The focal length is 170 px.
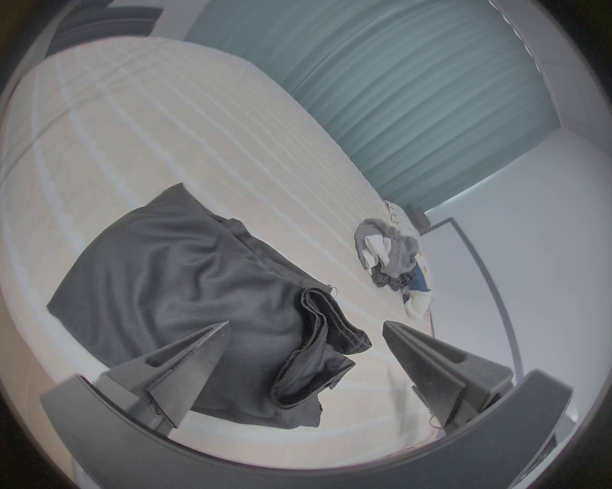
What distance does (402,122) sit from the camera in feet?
3.503

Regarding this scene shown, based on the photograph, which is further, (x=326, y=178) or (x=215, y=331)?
(x=326, y=178)

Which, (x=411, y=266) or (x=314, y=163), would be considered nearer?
(x=411, y=266)

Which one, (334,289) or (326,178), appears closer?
(334,289)

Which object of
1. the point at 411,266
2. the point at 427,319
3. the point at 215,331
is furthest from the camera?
the point at 427,319

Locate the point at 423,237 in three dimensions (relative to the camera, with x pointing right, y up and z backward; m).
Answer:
(1.018, 0.062, -1.250)

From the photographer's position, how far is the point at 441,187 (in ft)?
4.227

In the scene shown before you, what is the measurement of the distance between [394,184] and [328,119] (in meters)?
0.864

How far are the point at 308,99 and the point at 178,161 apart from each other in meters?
1.507

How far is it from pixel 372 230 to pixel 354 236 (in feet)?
0.213

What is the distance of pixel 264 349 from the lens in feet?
0.487

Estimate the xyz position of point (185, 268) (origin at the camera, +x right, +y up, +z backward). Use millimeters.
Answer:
(-103, -21, -124)

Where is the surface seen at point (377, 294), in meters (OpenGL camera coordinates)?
(0.206, -0.142, -0.439)

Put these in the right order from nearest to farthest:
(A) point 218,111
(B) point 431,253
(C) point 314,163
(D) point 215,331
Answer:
(D) point 215,331
(A) point 218,111
(C) point 314,163
(B) point 431,253

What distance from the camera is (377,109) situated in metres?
1.065

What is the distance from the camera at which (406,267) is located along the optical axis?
42.9 centimetres

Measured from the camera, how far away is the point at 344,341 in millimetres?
174

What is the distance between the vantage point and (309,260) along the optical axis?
0.295 m

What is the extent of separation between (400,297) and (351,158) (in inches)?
51.23

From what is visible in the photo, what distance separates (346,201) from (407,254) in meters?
0.276

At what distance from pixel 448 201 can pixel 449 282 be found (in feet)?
3.161

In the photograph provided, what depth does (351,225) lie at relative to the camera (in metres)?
0.501

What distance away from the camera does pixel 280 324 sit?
0.167 meters
